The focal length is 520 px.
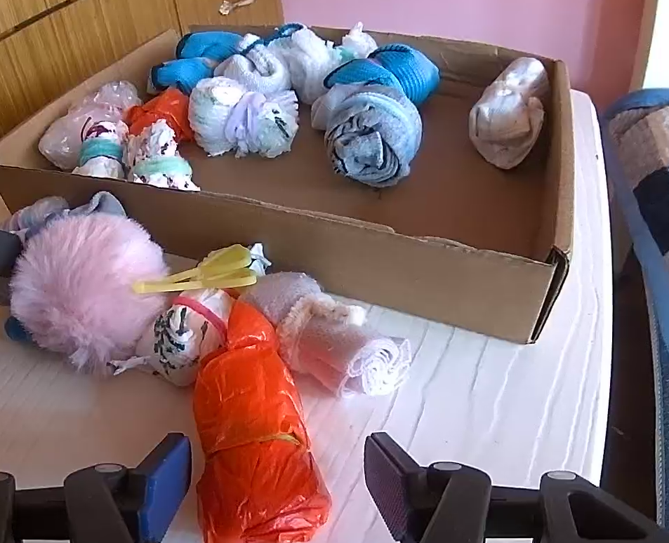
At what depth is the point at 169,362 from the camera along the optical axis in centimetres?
18.0

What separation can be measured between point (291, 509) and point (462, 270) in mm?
104

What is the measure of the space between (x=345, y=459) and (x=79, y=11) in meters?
0.52

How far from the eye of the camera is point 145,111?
30.9 cm

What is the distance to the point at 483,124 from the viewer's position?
0.940 ft

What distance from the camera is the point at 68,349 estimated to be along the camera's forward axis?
18.4 cm

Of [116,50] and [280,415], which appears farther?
[116,50]

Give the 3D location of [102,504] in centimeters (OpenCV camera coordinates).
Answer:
(-3.7, 3.7, 7.2)

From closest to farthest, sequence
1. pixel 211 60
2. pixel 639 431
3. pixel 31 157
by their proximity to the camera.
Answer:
pixel 31 157 → pixel 211 60 → pixel 639 431

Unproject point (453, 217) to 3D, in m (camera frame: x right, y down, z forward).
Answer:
(0.061, -0.028, 0.262)

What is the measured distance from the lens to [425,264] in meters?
0.20

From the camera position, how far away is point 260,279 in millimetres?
198

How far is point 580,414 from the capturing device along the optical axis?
18.0 centimetres

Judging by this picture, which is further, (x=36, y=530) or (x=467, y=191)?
(x=467, y=191)

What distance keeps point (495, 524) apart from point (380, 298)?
0.14 meters

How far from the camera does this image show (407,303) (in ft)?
0.70

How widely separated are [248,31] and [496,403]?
0.35 metres

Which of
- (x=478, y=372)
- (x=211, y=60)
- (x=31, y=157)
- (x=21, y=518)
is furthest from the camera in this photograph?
(x=211, y=60)

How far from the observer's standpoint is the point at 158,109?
30.3cm

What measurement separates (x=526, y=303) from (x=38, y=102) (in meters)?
0.47

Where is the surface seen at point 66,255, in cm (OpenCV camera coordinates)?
(-10.2, -0.8, 18.2)

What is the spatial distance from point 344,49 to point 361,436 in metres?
0.27

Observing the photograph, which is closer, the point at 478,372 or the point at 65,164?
the point at 478,372
